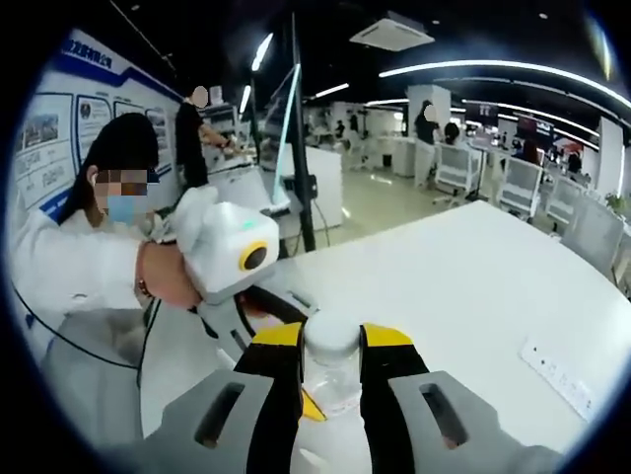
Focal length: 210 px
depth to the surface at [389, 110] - 4.46 m
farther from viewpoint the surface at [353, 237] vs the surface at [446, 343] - The surface at [353, 237]
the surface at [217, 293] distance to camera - 0.13 m
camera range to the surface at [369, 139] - 4.52 m
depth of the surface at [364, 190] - 3.28 m
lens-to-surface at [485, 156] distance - 2.39 m
